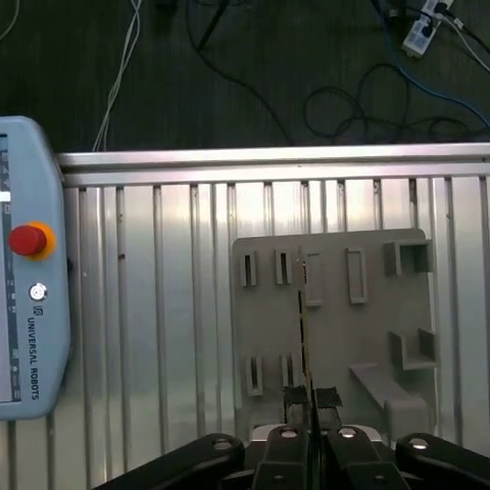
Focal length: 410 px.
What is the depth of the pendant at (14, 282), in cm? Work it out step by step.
Real size ≈ 29.2 cm
Edges: (14, 116), (14, 419)
Size in the image = 419 − 116 = 303 px
Depth = focal length × real size ÷ size in the image = 410 × 29.2 ÷ 303 = 39.5 cm
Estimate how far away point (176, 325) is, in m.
0.429
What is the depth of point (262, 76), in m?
1.289
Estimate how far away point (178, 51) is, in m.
1.282
